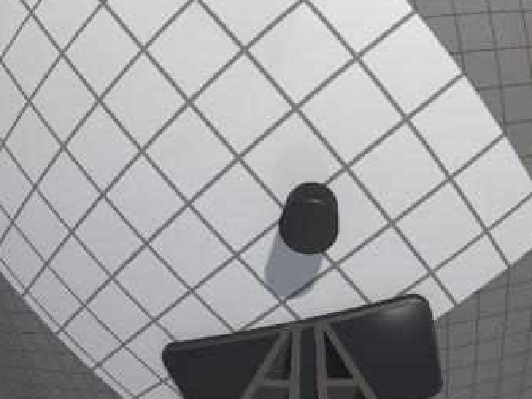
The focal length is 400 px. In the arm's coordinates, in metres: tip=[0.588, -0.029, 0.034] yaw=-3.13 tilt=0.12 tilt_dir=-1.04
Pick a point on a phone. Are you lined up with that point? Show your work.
Phone: pixel (366, 333)
Spot straight below the gripper: (318, 223)
Error right in the picture ≈ 0.024 m
Error up in the picture ≈ -0.068 m
Picture right, in the arm's axes = (cos(yaw), sin(yaw)) = (cos(-3.13), sin(-3.13)) = (-1.000, -0.012)
Picture up, in the arm's axes = (-sin(yaw), cos(yaw)) = (0.012, -1.000)
Move = error right · picture right + error up · picture up = 0.024 · (-1.000, -0.012) + (-0.068) · (0.012, -1.000) = (-0.025, 0.068) m
New position = tip + move = (0.588, -0.029) + (-0.025, 0.068) = (0.563, 0.039) m
Length of the move = √((-0.025)² + 0.068²) = 0.072 m
Lined up (within 0.02 m)? 0.072 ≥ 0.02, so no
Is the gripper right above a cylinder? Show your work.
Cylinder: pixel (310, 218)
Spot straight below the gripper: (318, 223)
Error right in the picture ≈ -0.003 m
Error up in the picture ≈ 0.002 m
Picture right, in the arm's axes = (cos(yaw), sin(yaw)) = (cos(-3.13), sin(-3.13)) = (-1.000, -0.012)
Picture up, in the arm's axes = (-sin(yaw), cos(yaw)) = (0.012, -1.000)
Move = error right · picture right + error up · picture up = -0.003 · (-1.000, -0.012) + 0.002 · (0.012, -1.000) = (0.003, -0.002) m
New position = tip + move = (0.588, -0.029) + (0.003, -0.002) = (0.591, -0.031) m
Length of the move = √(0.003² + (-0.002)²) = 0.004 m
Lined up (within 0.02 m)? 0.004 < 0.02, so yes
